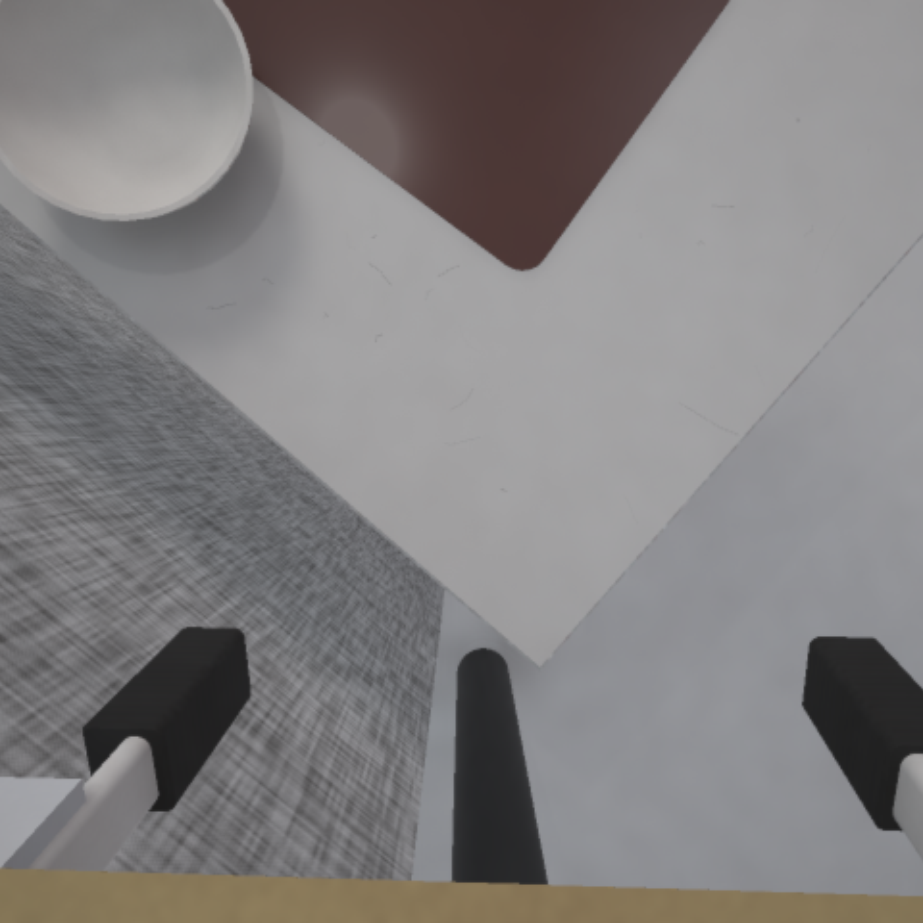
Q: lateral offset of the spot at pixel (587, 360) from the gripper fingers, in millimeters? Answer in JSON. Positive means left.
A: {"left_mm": -29}
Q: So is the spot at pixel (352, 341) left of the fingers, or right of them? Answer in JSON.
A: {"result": "left"}
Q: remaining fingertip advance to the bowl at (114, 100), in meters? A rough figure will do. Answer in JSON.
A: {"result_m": 0.28}
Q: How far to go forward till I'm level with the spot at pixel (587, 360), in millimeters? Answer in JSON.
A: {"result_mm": 282}
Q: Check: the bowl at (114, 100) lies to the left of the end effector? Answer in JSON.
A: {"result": true}
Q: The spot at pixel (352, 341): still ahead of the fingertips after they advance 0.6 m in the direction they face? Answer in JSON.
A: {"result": false}
